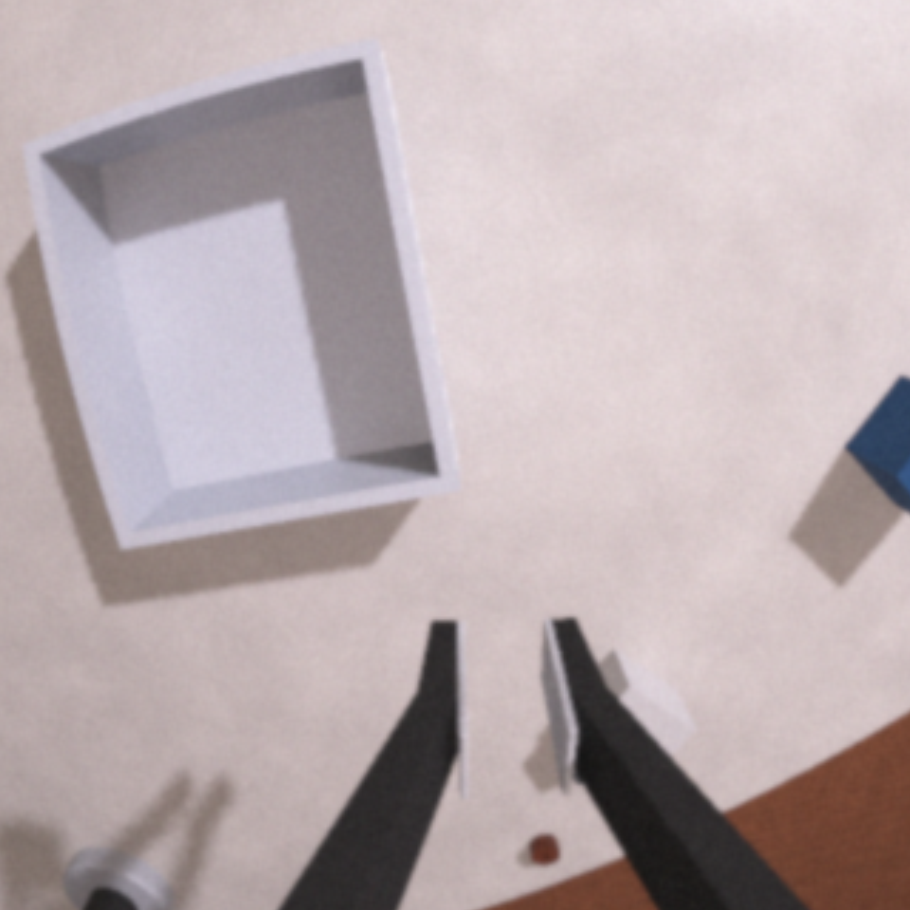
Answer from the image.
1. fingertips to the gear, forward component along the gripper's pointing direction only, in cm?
19.3
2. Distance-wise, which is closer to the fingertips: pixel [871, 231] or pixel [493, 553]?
pixel [493, 553]
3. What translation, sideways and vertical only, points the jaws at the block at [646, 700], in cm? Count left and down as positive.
-9.3, 14.5
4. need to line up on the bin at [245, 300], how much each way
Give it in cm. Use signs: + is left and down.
11.1, -5.8
